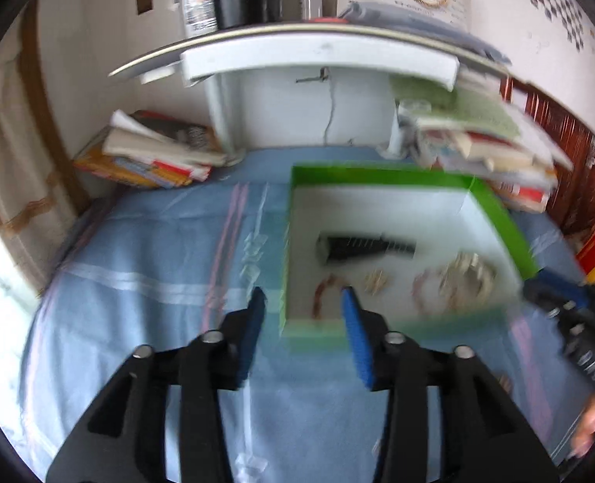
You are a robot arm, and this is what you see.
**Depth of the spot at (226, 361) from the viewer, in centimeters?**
7.1 centimeters

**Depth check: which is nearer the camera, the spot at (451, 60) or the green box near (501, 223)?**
The spot at (451, 60)

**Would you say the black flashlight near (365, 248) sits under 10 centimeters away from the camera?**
No

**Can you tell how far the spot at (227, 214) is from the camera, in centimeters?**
33.4 centimeters

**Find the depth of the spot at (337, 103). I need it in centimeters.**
43.3 centimeters

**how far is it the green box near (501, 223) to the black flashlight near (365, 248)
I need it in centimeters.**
19.4 centimeters

